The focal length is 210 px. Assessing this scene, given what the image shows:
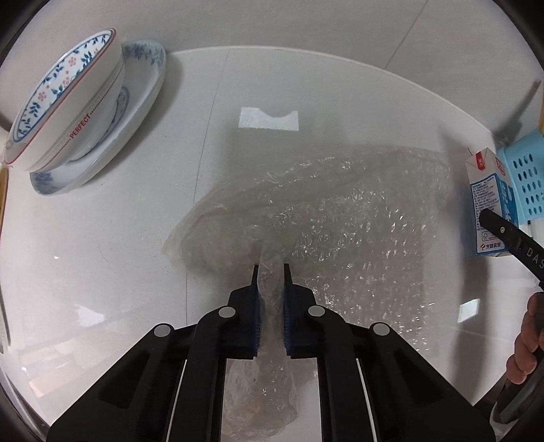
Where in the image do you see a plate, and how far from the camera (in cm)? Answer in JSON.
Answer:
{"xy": [142, 99], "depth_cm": 12.2}

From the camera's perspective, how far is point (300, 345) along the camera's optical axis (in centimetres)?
6.5

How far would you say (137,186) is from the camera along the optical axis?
0.144 meters

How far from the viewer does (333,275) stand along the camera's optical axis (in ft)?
0.463

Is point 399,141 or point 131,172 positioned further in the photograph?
point 399,141

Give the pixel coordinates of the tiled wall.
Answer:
(306, 24)

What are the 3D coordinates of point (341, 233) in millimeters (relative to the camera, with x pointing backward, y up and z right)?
(-146, -7, 52)

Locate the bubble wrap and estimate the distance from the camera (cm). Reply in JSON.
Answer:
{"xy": [340, 211], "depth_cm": 14.8}

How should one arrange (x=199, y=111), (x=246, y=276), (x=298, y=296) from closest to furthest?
(x=298, y=296) < (x=246, y=276) < (x=199, y=111)

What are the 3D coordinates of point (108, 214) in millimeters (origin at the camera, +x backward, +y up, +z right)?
(-139, 8, -137)

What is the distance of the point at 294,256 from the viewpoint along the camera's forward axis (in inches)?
5.57

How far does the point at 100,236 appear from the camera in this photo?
5.33 inches

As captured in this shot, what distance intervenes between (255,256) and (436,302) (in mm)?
179

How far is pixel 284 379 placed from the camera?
0.127 meters

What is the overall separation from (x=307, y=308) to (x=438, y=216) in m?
0.176

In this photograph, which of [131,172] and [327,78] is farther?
[327,78]

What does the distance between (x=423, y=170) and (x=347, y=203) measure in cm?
10.5

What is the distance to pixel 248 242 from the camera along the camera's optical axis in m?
0.141

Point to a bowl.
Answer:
[68,101]

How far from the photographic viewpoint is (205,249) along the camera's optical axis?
0.454ft

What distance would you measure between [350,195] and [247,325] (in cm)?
12.0
